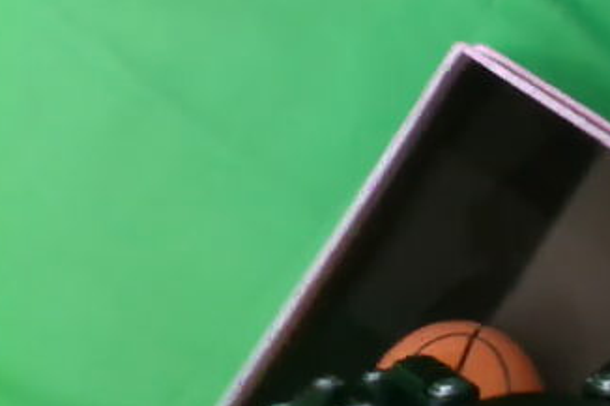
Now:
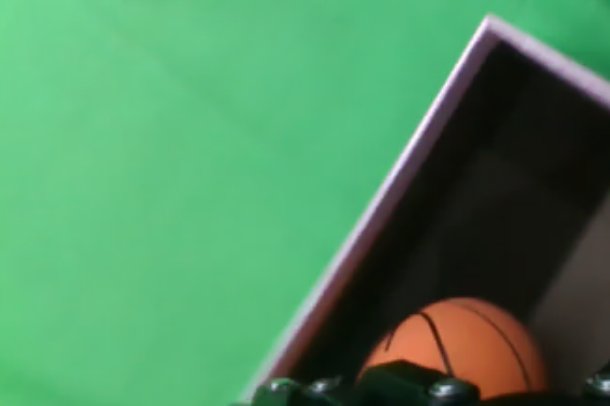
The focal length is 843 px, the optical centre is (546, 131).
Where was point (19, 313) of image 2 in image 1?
out of view
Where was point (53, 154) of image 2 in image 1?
[7, 152]
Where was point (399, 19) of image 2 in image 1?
[364, 23]
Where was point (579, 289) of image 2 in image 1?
[539, 290]
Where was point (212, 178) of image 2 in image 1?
[174, 178]
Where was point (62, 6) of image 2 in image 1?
out of view
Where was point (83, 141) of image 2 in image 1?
[38, 139]
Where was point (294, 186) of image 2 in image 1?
[258, 187]
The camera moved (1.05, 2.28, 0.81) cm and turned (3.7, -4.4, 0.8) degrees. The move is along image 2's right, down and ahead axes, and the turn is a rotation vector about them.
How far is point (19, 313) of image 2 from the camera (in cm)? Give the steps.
In image 1: out of view, so can't triangulate
Depth ≈ 31.7 cm
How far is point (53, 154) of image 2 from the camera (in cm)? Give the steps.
In image 1: (7, 152)
Lens distortion: small
Without the rotation = (7, 152) rotated by (-3.7, 4.4, -0.8) degrees = (93, 211)
Shift in y = 211 - 154 = 57 px
Pixels from centre = 211 - 131 = 80 px
Depth = (focal length · move down - pixels from centre · move ahead) / shift = (843 · 2.28 - 80 · 0.81) / 57 = (1922.04 - 64.8) / 57 = 1857.24 / 57 = 32.6 cm
